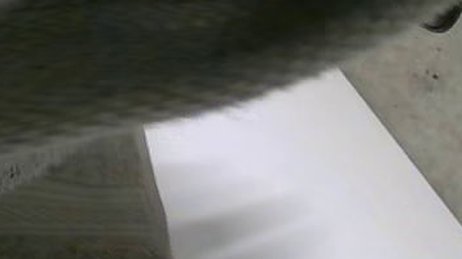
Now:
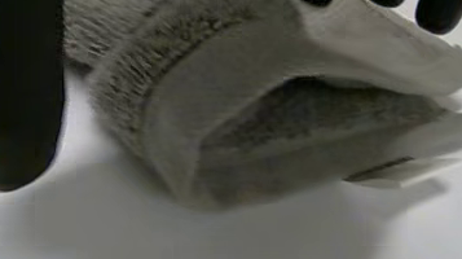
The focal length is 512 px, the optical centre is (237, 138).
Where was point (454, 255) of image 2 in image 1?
out of view
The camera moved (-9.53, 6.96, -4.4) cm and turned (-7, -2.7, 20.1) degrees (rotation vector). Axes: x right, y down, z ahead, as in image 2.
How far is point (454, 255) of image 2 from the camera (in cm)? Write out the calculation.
Match in image 1: out of view, so can't triangulate
Depth: about 18.6 cm
